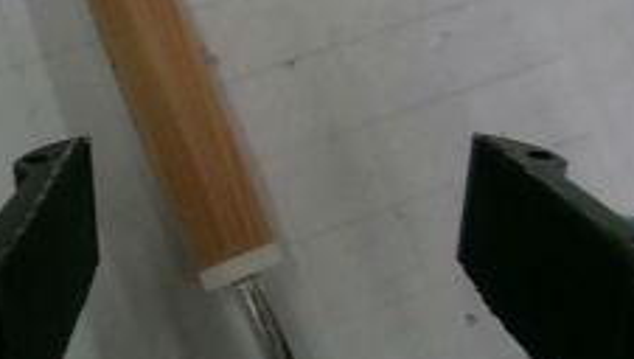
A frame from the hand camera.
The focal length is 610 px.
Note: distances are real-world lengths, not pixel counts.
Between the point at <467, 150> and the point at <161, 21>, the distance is 7.4cm.
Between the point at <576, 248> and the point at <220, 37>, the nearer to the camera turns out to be the point at <576, 248>.
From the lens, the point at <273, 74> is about 14.0cm away.
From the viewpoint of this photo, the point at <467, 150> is 14.6cm away.
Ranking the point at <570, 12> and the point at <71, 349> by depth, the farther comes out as the point at <570, 12>.
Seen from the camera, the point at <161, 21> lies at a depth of 11.9cm.
